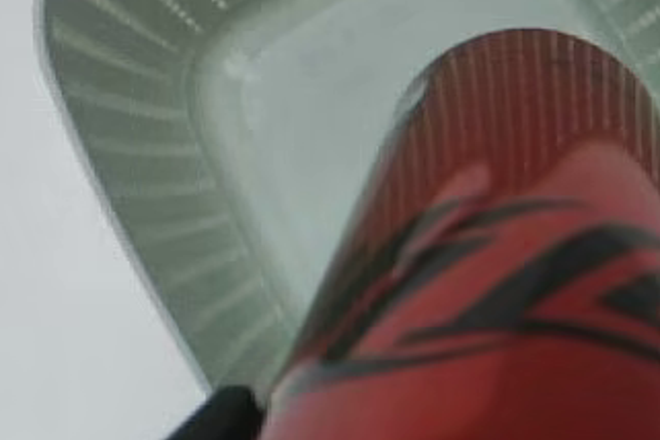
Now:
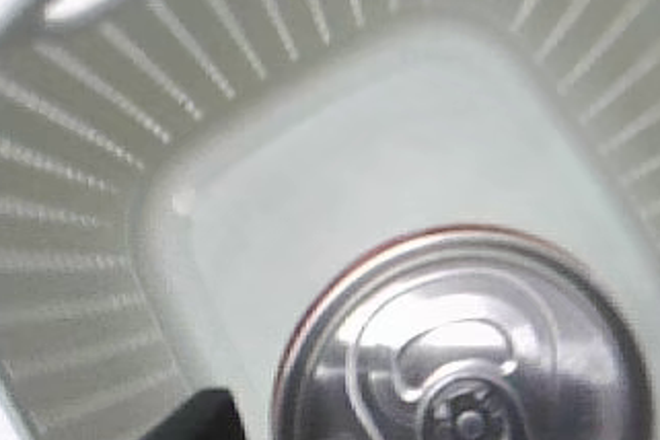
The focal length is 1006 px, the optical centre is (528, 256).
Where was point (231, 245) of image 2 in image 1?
[277, 109]
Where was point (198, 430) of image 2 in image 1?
on the gripper
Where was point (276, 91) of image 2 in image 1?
out of view
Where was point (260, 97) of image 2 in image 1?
out of view
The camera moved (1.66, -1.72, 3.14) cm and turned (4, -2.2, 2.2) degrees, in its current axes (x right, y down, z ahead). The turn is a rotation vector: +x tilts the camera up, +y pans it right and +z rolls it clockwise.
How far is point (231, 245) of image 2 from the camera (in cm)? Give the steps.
Match in image 1: (277, 109)
Lens distortion: small
Corrected for the turn = (277, 109) rotated by (-4, 2.2, -2.2) degrees = (315, 190)
Shift in x = 315 - 231 = 84 px
Pixels from centre = 315 - 528 = -213 px
Depth = (focal length · move right - pixels from centre · move ahead) / shift = (1006 · 1.66 - (-213) · 3.14) / 84 = (1669.96 - (-668.82)) / 84 = 2338.78 / 84 = 27.8 cm
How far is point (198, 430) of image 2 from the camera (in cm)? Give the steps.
Match in image 1: it moves with the camera, so can't triangulate
Depth ≈ 10.4 cm
